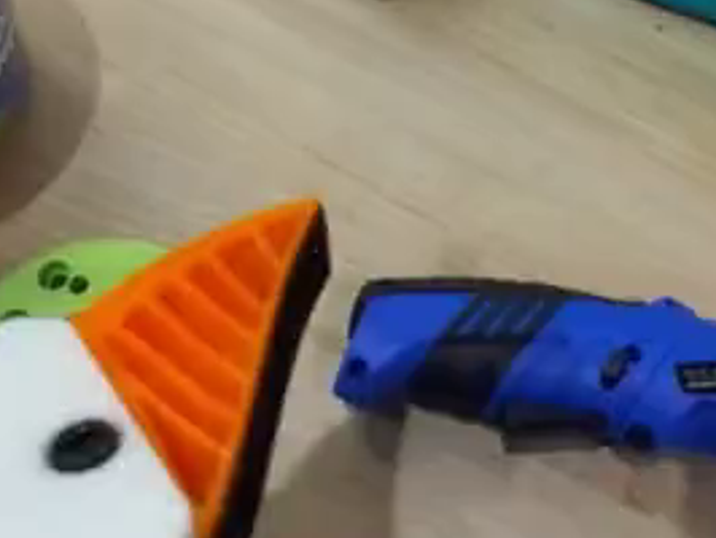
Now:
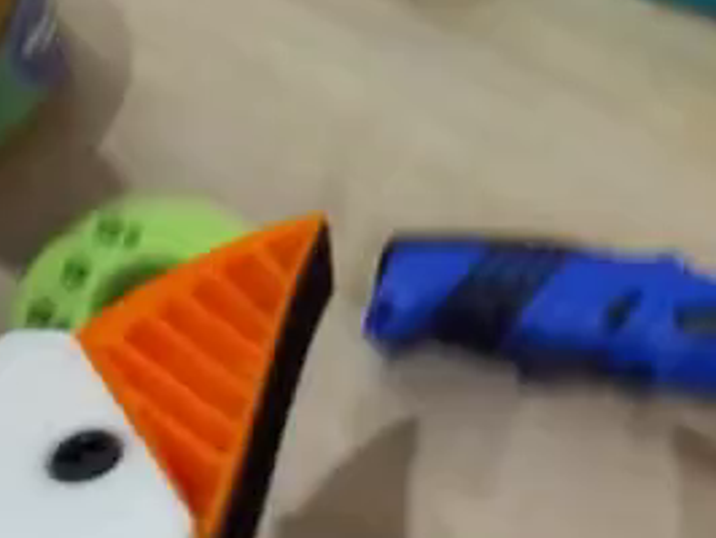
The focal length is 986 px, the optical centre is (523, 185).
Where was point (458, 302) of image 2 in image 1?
[440, 355]
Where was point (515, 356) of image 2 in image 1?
[501, 422]
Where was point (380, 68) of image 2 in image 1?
[360, 87]
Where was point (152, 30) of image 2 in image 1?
[111, 46]
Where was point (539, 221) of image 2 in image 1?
[532, 256]
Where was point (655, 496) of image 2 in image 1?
out of view
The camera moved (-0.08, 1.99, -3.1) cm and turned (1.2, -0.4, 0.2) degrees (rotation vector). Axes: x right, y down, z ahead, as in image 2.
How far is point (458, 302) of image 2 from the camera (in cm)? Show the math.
In image 1: (440, 355)
Lens distortion: small
Corrected for the turn = (440, 355) rotated by (-1.2, 0.4, -0.2) degrees = (447, 377)
Disparity in y = 377 − 302 = 75 px
Pixels from centre = 377 − 185 = 192 px
Depth = (focal length × move down − pixels from centre × move ahead) ÷ disparity = (986 × 1.99 − 192 × (-3.1)) ÷ 75 = (1962.14 − (-595.2)) ÷ 75 = 2557.34 ÷ 75 = 34.1 cm
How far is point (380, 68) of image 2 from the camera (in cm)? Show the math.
In image 1: (360, 87)
Lens distortion: small
Corrected for the turn = (360, 87) rotated by (-1.2, 0.4, -0.2) degrees = (367, 108)
Disparity in y = 108 − 68 = 40 px
Pixels from centre = 108 − 185 = -77 px
Depth = (focal length × move down − pixels from centre × move ahead) ÷ disparity = (986 × 1.99 − (-77) × (-3.1)) ÷ 40 = (1962.14 − 238.7) ÷ 40 = 1723.44 ÷ 40 = 43.1 cm
